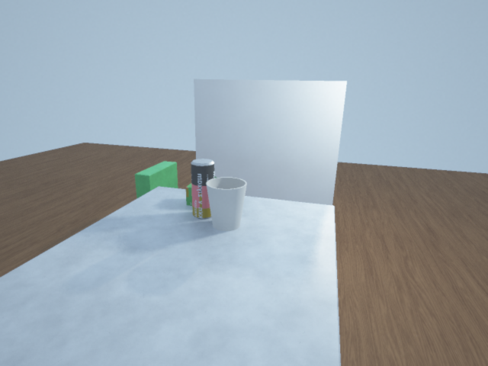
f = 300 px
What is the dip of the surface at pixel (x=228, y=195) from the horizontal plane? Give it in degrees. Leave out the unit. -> 82
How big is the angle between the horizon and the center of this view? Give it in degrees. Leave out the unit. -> 18
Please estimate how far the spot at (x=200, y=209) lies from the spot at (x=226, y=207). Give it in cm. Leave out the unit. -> 9.5
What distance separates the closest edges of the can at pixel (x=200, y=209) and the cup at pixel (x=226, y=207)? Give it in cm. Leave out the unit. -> 0.7
